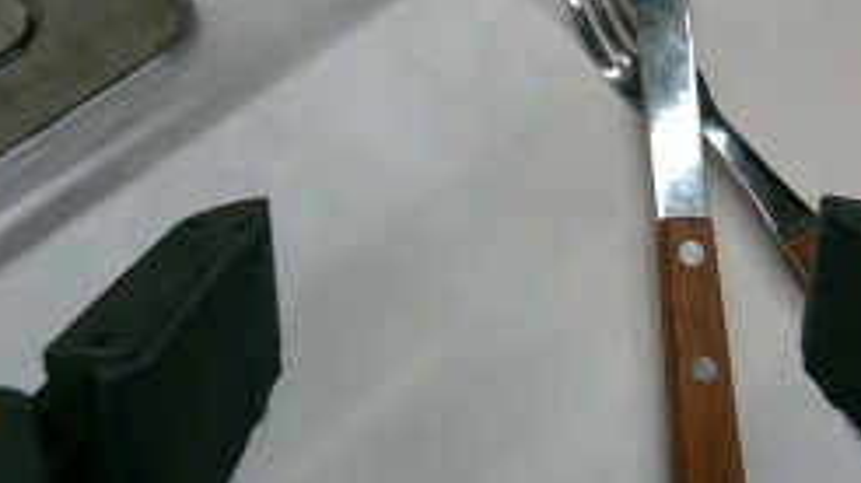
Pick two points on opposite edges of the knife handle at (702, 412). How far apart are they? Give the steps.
True size: about 1.5 cm
Edge pixels: (668, 415), (734, 411)
Size in pixels = sqrt((734 - 668)^2 + (415 - 411)^2) = 66 px
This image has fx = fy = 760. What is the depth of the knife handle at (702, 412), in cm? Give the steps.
Distance from the camera = focal length * true size / size in pixels = 760 * 1.5 / 66 = 17.3 cm
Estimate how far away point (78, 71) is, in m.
0.17
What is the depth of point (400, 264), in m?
0.18
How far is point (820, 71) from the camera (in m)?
0.22
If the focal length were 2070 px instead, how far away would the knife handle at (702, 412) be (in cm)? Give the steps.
Distance from the camera = focal length * true size / size in pixels = 2070 * 1.5 / 66 = 47.0 cm
